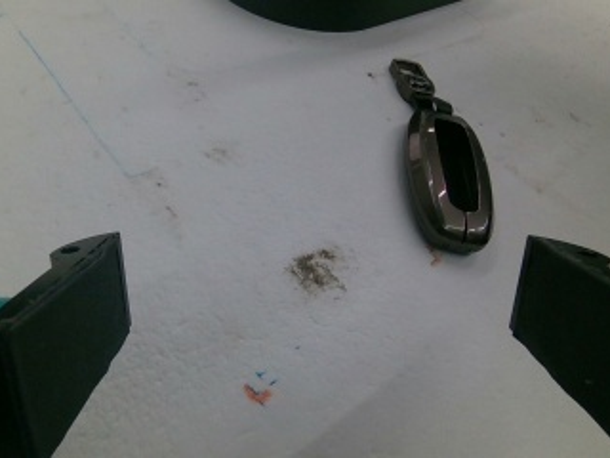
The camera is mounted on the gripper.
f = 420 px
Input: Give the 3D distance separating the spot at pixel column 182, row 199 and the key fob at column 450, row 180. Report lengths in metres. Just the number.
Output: 0.123
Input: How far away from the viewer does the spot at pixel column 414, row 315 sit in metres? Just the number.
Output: 0.166
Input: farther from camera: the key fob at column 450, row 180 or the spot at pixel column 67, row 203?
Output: key fob at column 450, row 180
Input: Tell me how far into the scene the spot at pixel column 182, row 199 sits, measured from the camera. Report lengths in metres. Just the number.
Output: 0.173
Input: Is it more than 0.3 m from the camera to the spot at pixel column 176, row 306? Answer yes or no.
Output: No
